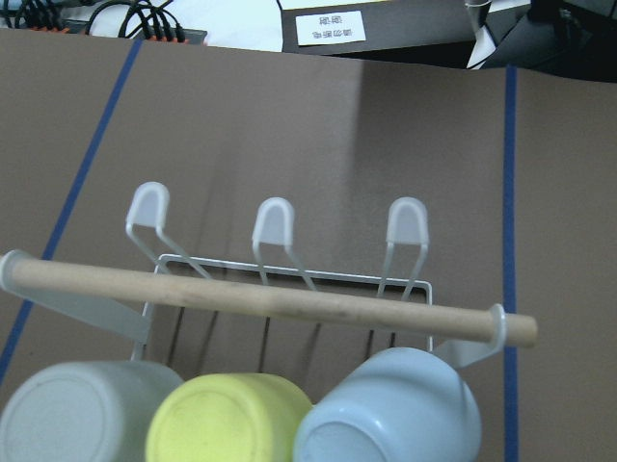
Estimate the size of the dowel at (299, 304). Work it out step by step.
Real size ≈ 21.5 cm
Edges: (12, 271), (493, 327)
Apparent size = √((493 - 12)² + (327 - 271)²) = 484 px
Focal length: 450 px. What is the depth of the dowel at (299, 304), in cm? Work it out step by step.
Distance from the camera = focal length · real size / apparent size = 450 · 21.5 / 484 = 20.0 cm
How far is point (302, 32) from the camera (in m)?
0.532
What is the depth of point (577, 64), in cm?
52.7
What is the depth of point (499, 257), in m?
0.377
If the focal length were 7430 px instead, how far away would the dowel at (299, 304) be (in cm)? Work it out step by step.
Distance from the camera = focal length · real size / apparent size = 7430 · 21.5 / 484 = 330.1 cm
